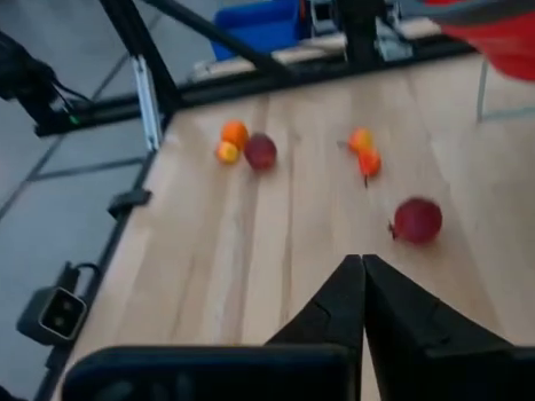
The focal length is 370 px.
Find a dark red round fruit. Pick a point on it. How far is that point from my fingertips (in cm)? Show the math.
Where the fingertips would meet: at (358, 268), depth ≈ 10.9 cm
Dark red round fruit: at (415, 227), depth ≈ 37.4 cm
Forward = object depth - fingertip depth = 37.4 - 10.9 = 26.5 cm
Right of the fingertips ≈ 8.3 cm
Down from the fingertips ≈ 0.4 cm
Straight-line distance = √(forward² + right² + down²) = √(26.5² + 8.3² + 0.4²) = 27.8 cm
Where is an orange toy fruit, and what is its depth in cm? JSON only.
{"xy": [234, 134], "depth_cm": 55.8}
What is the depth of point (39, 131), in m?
0.72
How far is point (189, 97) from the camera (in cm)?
69.8
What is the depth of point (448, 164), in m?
0.47
